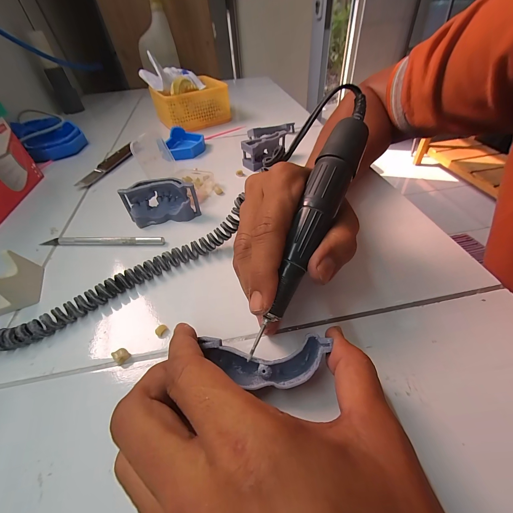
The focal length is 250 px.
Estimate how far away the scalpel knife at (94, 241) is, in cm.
26.6
